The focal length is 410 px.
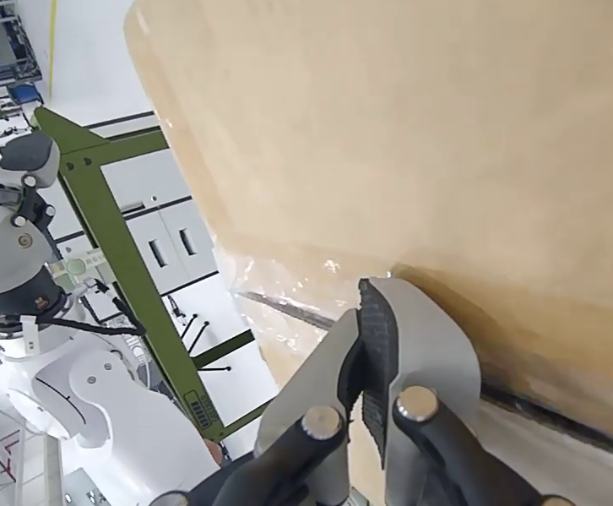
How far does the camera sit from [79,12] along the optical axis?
3302 millimetres

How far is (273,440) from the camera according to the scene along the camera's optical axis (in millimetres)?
81

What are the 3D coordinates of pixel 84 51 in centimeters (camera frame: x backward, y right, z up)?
(-357.0, -171.5, 155.4)

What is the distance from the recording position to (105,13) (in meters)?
2.842

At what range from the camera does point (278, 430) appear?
3.31 inches

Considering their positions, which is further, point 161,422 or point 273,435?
point 161,422

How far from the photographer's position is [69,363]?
0.384 metres

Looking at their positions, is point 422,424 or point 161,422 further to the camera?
point 161,422

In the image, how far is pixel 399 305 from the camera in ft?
0.340

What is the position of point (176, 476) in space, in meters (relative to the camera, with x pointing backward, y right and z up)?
(-0.409, -0.137, -0.229)

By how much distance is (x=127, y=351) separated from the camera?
446 mm

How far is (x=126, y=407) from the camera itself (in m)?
0.403

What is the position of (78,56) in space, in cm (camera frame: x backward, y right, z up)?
(-378.5, -186.6, 160.4)

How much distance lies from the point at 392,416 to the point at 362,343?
32 mm

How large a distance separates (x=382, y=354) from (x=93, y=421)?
15.67 inches

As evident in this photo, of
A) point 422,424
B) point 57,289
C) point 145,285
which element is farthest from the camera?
point 145,285

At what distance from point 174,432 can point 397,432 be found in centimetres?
40.6

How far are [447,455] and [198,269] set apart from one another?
1.904 meters

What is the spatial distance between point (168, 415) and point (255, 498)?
0.404 m

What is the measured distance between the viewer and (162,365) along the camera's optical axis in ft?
2.589

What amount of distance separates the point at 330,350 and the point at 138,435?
37.4 centimetres

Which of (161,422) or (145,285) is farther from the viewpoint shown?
(145,285)

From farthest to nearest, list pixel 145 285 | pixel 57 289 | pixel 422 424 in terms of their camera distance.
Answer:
1. pixel 145 285
2. pixel 57 289
3. pixel 422 424
